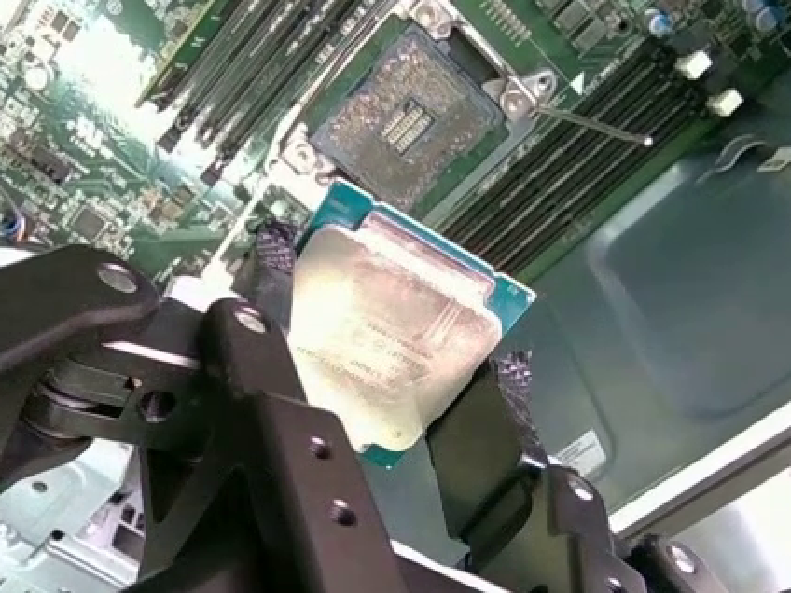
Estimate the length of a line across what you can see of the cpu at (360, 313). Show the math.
Real span ≈ 4.1 cm
Edge pixels: (293, 269), (467, 385)
Apparent span = √((467 - 293)² + (385 - 269)²) = 209 px
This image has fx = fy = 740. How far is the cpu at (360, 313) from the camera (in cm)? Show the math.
Depth = focal length · real span / apparent span = 740 · 4.1 / 209 = 14.5 cm
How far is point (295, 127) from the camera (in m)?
0.29
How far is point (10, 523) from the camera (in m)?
0.31
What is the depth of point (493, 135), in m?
0.29
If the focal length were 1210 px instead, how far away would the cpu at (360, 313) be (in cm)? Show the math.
Depth = focal length · real span / apparent span = 1210 · 4.1 / 209 = 23.7 cm
